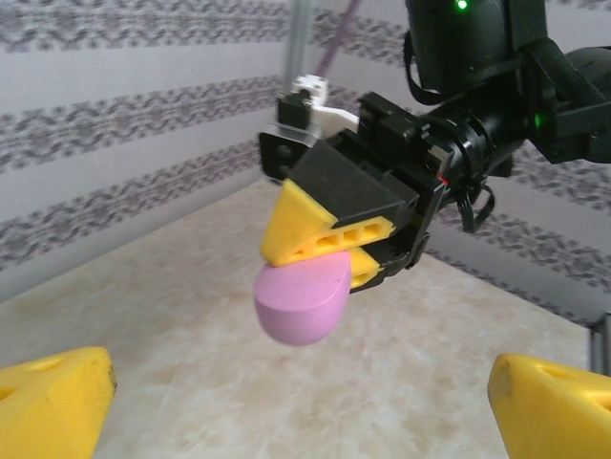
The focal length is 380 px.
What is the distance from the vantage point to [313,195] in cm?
17.7

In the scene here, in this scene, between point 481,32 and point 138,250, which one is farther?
point 138,250

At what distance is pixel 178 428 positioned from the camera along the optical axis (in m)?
0.399

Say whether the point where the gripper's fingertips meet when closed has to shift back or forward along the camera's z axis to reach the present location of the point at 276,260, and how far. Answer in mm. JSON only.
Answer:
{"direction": "forward", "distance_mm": 88}

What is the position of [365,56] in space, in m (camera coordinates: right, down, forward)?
(0.130, -0.345, 0.734)

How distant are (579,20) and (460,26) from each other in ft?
1.618

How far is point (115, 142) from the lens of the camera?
567 millimetres

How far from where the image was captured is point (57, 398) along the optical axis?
0.075 metres

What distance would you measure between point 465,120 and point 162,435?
0.408m

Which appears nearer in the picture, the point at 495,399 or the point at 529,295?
the point at 495,399

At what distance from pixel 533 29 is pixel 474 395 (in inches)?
17.29

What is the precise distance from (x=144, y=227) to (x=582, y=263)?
784 millimetres

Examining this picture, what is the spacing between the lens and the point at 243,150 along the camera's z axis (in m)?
0.826

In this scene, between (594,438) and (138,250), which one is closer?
(594,438)

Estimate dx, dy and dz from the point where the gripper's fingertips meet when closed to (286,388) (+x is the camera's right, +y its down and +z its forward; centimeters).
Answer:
(-1.6, 15.6, 36.4)

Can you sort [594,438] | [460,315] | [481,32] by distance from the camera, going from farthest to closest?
[460,315] > [481,32] > [594,438]

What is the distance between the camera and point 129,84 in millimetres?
546

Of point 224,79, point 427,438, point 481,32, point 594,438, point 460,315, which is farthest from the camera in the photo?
point 224,79

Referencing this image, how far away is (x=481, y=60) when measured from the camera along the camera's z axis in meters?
0.215

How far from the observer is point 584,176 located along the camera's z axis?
0.607m

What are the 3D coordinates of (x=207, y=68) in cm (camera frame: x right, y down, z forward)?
(-16.0, -28.6, 65.3)

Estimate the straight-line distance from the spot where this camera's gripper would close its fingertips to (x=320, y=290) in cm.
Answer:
7.4

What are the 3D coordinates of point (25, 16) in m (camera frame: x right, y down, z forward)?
(-0.306, -0.241, 0.415)

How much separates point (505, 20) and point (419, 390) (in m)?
0.423

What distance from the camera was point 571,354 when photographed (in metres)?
0.571

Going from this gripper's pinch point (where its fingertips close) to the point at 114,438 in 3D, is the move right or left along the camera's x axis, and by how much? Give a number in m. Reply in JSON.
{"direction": "left", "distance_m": 0.191}

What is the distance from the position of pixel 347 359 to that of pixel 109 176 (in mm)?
448
